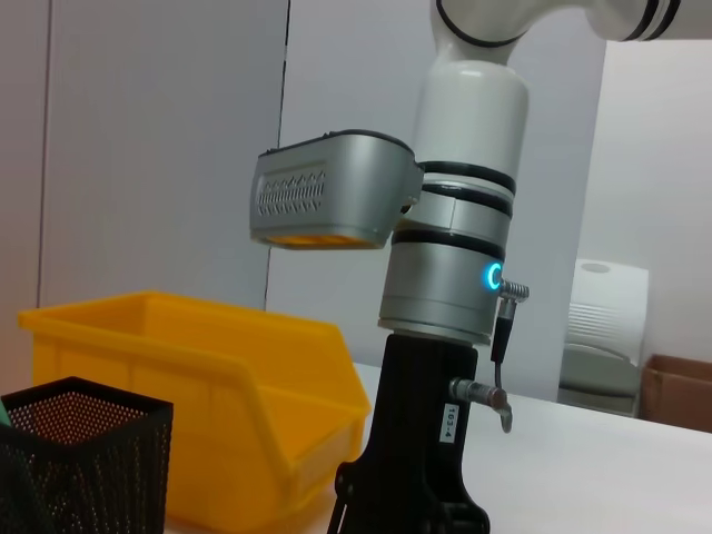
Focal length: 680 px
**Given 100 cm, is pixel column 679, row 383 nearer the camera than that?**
No.

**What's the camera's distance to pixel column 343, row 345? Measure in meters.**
0.525 m.

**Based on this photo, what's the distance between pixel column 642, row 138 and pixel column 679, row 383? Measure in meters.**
1.026 m.

